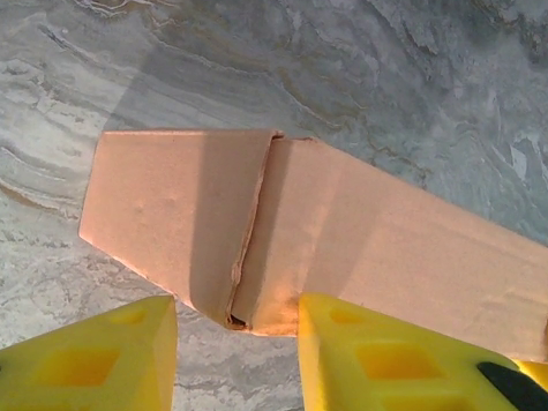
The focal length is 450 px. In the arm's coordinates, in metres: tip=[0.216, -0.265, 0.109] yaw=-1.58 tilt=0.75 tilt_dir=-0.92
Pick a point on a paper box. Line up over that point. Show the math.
Paper box: pixel (242, 221)
Spot straight below the gripper: (233, 320)
Offset right in the image ≈ 0.002 m
Offset up in the image ≈ 0.020 m
Image right, in the arm's axes = (cos(yaw), sin(yaw)) = (cos(-1.58), sin(-1.58)) = (-0.009, -1.000)
Image up, in the arm's axes = (-sin(yaw), cos(yaw)) = (1.000, -0.009)
Move = offset right * image right + offset up * image up = 0.002 * (-0.009, -1.000) + 0.020 * (1.000, -0.009) = (0.020, -0.002) m
Target = tip + move = (0.216, -0.265) + (0.020, -0.002) = (0.236, -0.267) m
Length of the move = sqrt(0.020^2 + (-0.002)^2) = 0.02010 m
Lined up to begin with (within 0.02 m)? 0.02010 >= 0.02, so no
